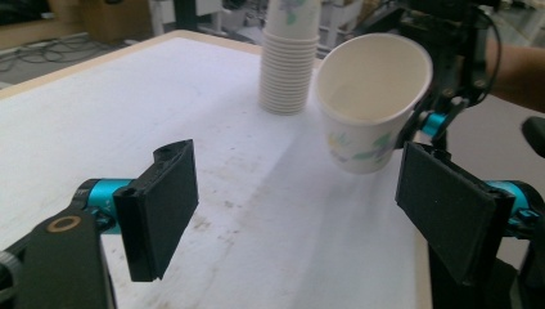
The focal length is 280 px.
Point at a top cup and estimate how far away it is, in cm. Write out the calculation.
Position in the image: (292, 14)
Edges: (266, 19), (319, 19)
Size in the image = 319 − 266 = 53 px
True size ≈ 6.3 cm
Distance = focal length × true size ÷ size in the image = 280 × 6.3 ÷ 53 = 33.3 cm
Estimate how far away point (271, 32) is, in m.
0.339
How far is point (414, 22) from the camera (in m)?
0.218
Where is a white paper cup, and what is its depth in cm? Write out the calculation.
Position in the image: (375, 71)
Edges: (318, 72), (405, 120)
Size in the image = √((405 − 318)² + (120 − 72)²) = 99 px
True size ≈ 7.0 cm
Distance = focal length × true size ÷ size in the image = 280 × 7.0 ÷ 99 = 19.8 cm
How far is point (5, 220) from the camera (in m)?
0.220
